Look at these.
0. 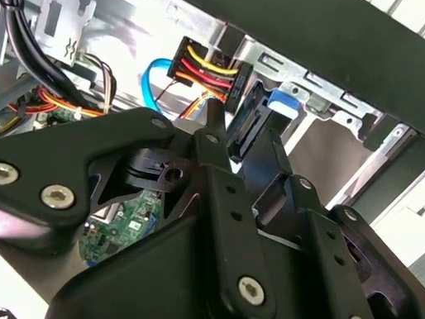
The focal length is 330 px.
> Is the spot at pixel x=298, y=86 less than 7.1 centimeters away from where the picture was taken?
no
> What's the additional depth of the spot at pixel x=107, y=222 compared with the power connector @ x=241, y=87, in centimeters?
about 26 centimeters
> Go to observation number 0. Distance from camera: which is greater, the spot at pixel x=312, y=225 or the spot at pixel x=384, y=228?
the spot at pixel x=384, y=228
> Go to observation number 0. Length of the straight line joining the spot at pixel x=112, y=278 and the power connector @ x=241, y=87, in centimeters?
about 11 centimeters
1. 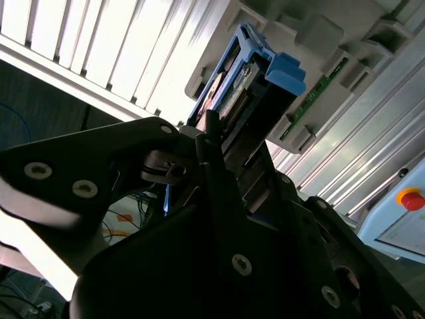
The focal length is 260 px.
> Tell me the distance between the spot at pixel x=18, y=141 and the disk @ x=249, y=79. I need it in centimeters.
about 165 centimeters
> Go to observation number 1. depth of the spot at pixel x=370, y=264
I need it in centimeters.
about 10 centimeters
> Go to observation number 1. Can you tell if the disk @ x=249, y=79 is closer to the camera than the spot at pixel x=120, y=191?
no
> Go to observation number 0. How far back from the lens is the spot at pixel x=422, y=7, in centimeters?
about 29 centimeters
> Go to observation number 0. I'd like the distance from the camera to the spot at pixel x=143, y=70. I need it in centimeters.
about 33 centimeters
